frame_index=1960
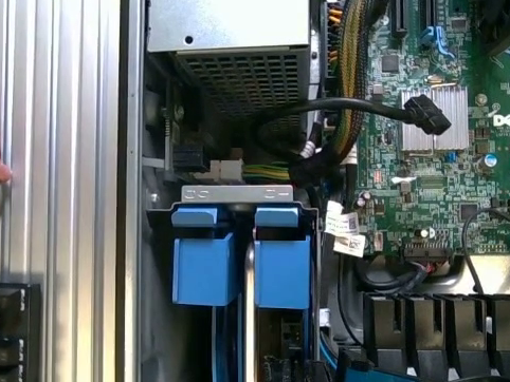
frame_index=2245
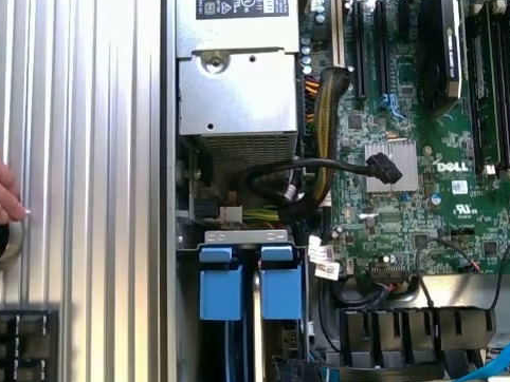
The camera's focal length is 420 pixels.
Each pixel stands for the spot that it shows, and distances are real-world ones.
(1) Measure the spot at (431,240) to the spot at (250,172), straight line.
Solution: 6.6 in.
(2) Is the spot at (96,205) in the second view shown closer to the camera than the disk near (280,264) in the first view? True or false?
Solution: False.
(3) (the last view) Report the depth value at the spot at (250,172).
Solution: 11.7 in.
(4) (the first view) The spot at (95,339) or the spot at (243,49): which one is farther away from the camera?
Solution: The spot at (95,339).
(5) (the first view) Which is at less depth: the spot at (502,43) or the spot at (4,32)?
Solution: The spot at (502,43).
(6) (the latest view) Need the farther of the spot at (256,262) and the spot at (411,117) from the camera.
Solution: The spot at (411,117).
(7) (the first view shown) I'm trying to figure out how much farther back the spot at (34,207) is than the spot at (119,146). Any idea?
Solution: 7.2 in.
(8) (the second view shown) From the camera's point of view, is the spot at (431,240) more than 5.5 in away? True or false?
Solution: True.
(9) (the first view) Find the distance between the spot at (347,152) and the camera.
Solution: 8.9 in.
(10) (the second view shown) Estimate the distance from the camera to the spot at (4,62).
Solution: 16.4 in.
